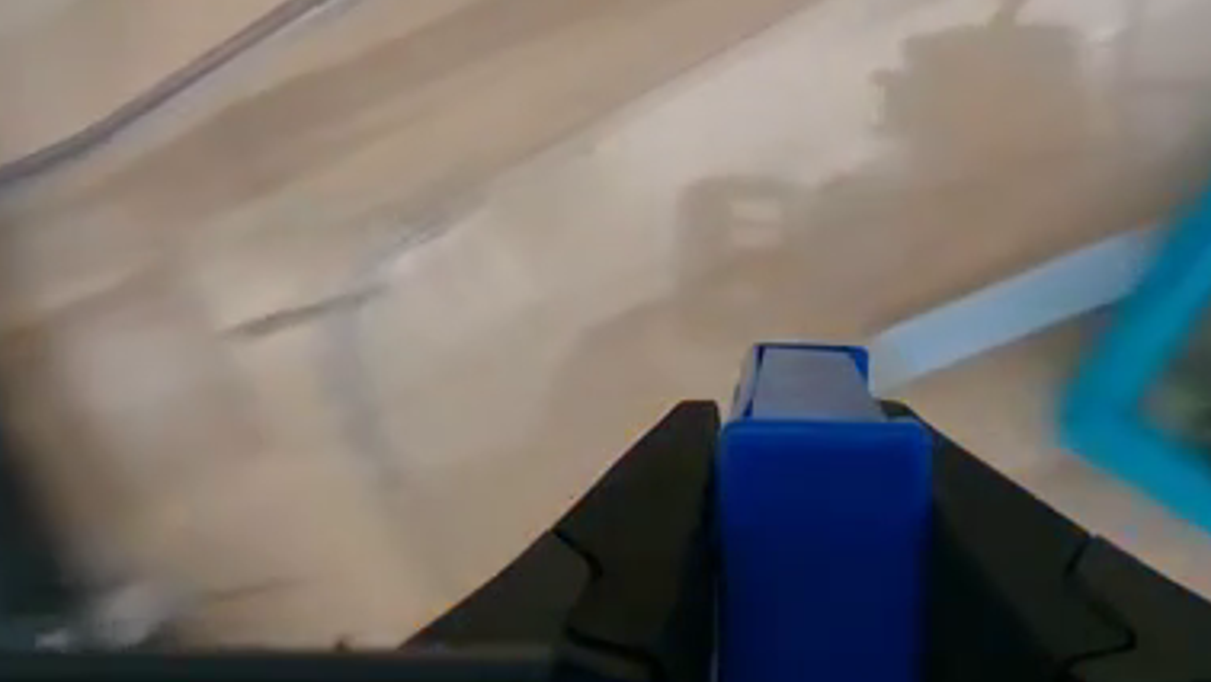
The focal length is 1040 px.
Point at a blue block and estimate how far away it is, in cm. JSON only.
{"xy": [821, 462], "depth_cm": 7.7}
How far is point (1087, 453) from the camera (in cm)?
14.9
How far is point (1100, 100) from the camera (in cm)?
15.8
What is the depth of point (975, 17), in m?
0.16
